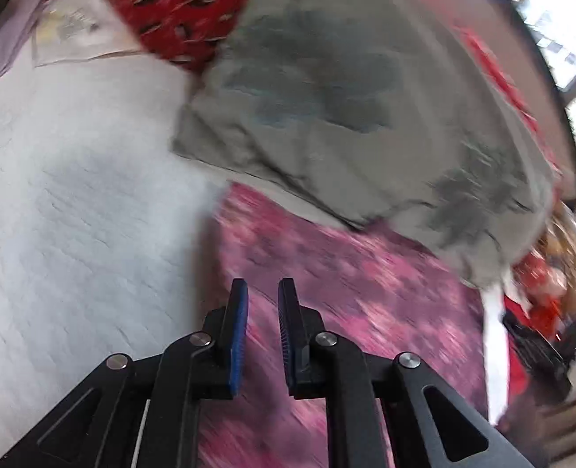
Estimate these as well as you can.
Operator: distance camera point (313, 228)
I need it in millimetres.
Robot: roughly 229mm
Operator: Point (119, 299) — depth, in millimetres?
Robot: roughly 144mm
Operator: Could you estimate how far point (94, 28) is from the camera, in millimetres?
Robot: roughly 227mm
Operator: Find the distance between point (484, 225) and the camera. I need it in millimetres.
Robot: roughly 324mm
Operator: What's the straight distance from point (313, 228) over to point (156, 293), in millimetres?
Robot: roughly 134mm
